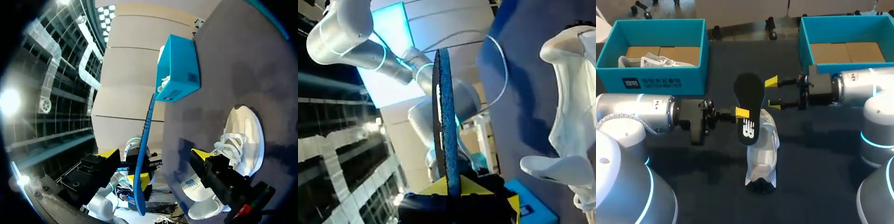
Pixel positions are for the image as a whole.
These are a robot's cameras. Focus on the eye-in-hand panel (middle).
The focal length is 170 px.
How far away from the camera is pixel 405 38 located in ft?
5.08

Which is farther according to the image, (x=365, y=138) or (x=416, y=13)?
(x=365, y=138)

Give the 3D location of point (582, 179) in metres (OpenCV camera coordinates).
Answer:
(0.129, 0.065, 0.119)

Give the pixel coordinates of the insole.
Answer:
(445, 122)

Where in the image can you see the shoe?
(595, 130)

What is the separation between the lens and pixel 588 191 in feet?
0.40

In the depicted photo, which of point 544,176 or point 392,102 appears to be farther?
point 392,102

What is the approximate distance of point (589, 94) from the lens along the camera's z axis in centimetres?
17.3

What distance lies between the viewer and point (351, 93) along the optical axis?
4.68 meters

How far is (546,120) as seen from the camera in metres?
0.38

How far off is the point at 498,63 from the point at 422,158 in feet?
6.78

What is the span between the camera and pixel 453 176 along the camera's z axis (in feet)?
0.30

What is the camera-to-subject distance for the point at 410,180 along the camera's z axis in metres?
2.52

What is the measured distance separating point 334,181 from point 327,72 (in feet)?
9.29

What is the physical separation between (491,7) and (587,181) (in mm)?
2511

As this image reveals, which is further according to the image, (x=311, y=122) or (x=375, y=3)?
(x=311, y=122)

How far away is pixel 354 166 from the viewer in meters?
4.13

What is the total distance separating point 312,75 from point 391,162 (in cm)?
383.7

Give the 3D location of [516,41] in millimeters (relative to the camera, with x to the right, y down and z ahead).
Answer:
(195, -198, 429)
